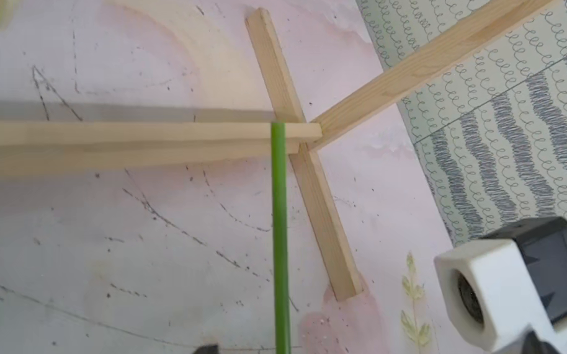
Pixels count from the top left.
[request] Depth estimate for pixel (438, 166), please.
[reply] The z-distance from the camera to pixel (438, 166) is 64.0 cm.
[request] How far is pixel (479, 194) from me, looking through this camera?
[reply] Pixel (479, 194) appears at a camera distance of 59.3 cm.
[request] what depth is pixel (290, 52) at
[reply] The estimated depth of pixel (290, 52) from the camera is 46.3 cm.
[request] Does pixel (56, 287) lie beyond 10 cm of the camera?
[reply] yes
